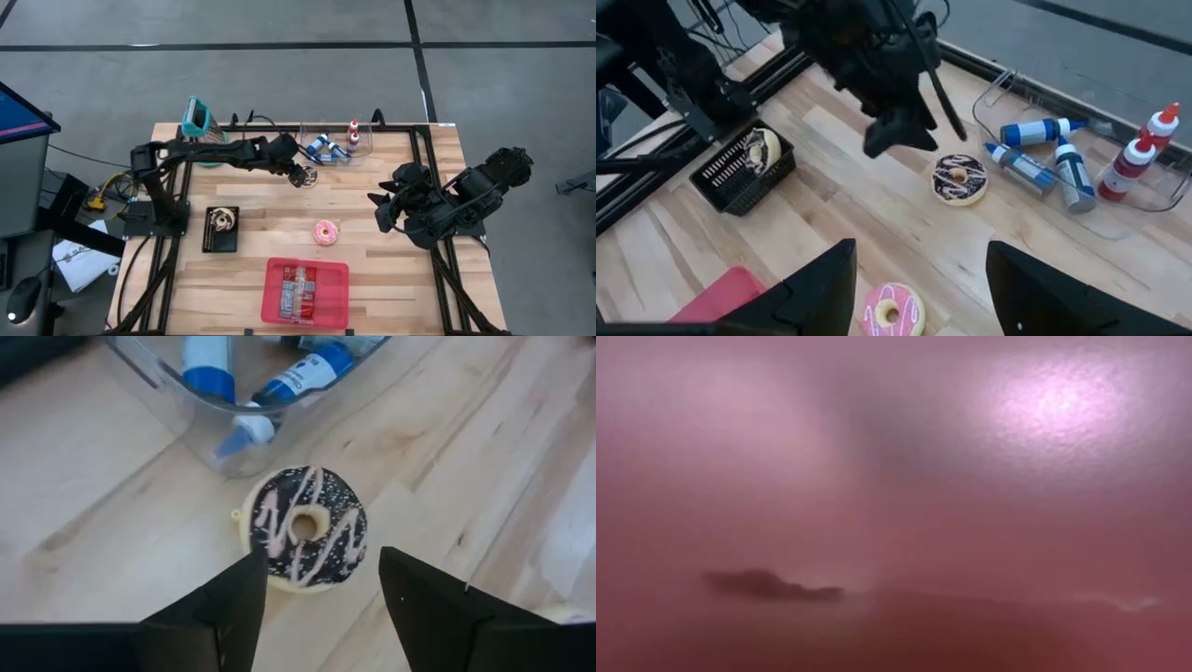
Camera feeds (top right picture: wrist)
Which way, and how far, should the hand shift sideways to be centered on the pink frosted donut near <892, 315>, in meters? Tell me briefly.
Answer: It comes to 0.008 m to the left.
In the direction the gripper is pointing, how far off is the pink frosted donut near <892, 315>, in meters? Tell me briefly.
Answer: Looks like 0.265 m.
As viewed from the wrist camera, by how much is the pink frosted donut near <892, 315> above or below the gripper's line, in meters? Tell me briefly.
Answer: Just 0.243 m down.
